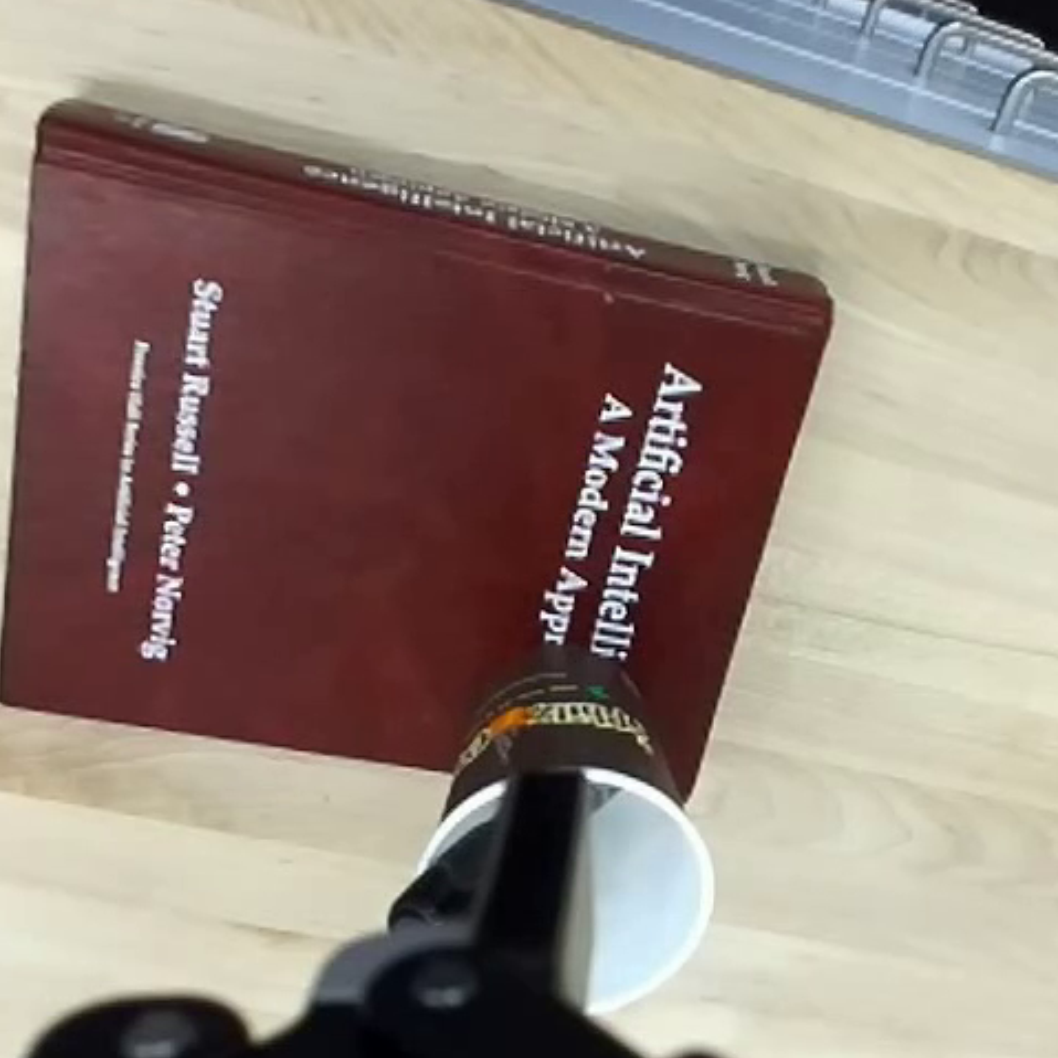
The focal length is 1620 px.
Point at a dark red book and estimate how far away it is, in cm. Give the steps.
Pixel: (418, 405)
Edge pixels: (18, 397), (755, 564)
Span in pixels = √((755 − 18)² + (564 − 397)²) = 756 px
True span ≈ 23.8 cm
Depth = focal length × true span ÷ span in pixels = 1620 × 23.8 ÷ 756 = 51.0 cm
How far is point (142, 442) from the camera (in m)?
0.509
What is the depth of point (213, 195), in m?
0.477
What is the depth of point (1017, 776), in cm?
65.4
